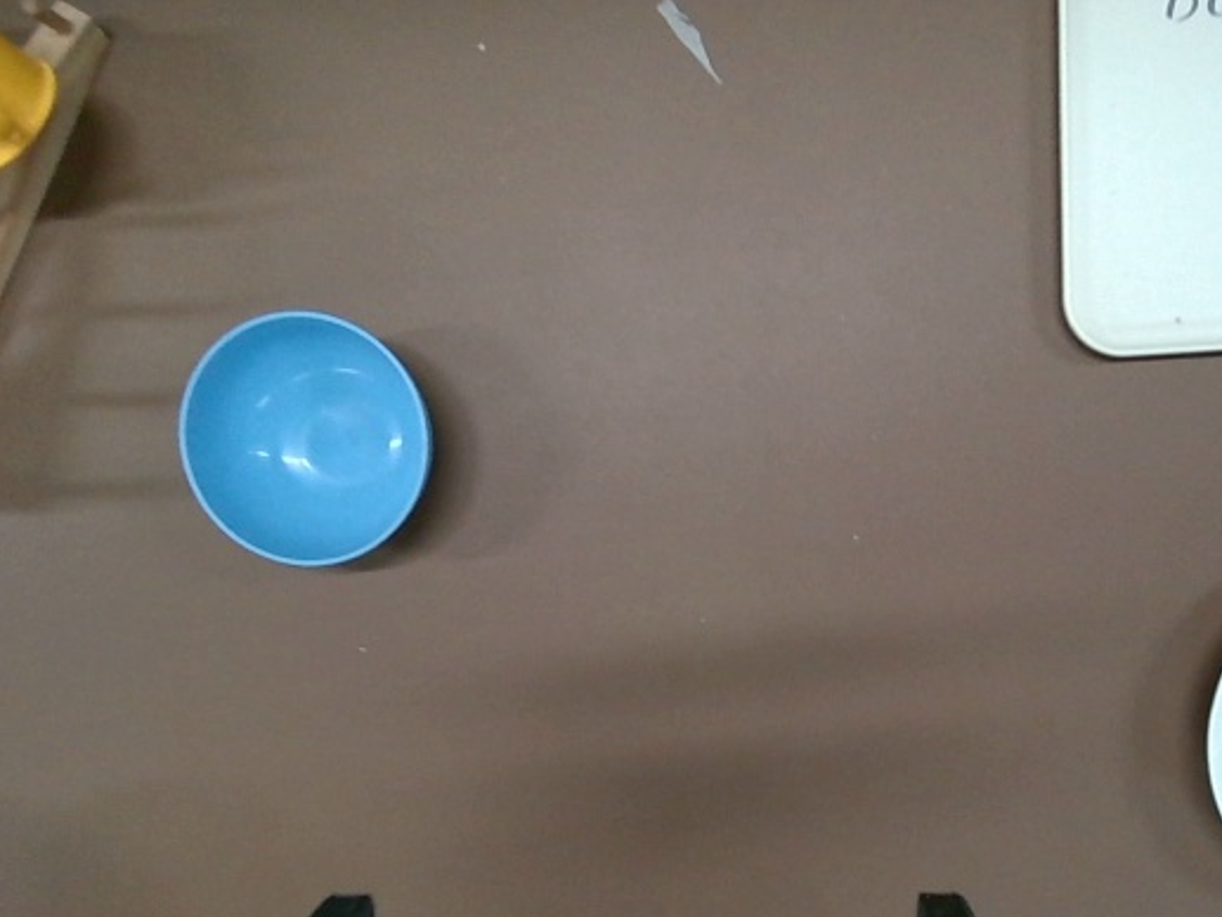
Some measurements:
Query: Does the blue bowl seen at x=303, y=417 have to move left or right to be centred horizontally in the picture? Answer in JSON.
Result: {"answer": "right"}
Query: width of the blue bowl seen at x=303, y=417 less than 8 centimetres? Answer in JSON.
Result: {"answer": false}
